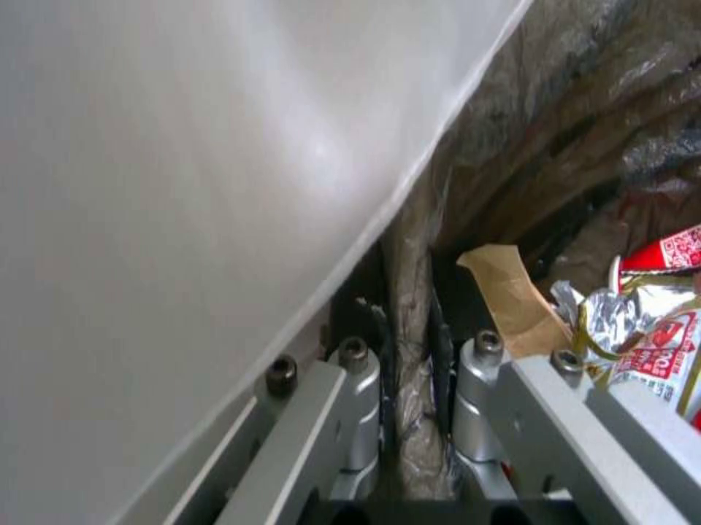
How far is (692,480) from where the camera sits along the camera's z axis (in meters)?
0.06

